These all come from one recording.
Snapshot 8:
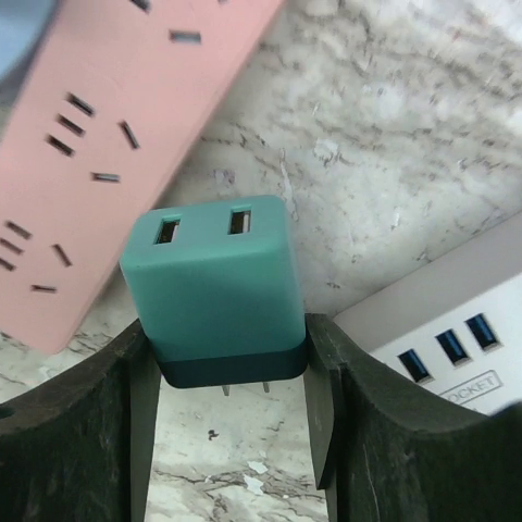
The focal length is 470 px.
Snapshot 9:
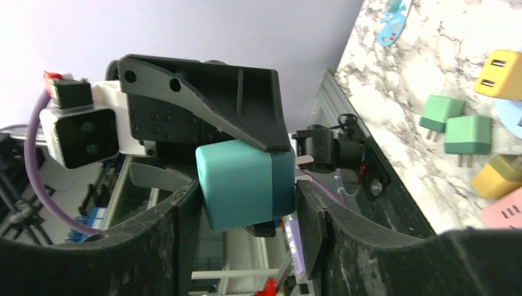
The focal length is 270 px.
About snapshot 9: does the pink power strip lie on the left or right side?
Right.
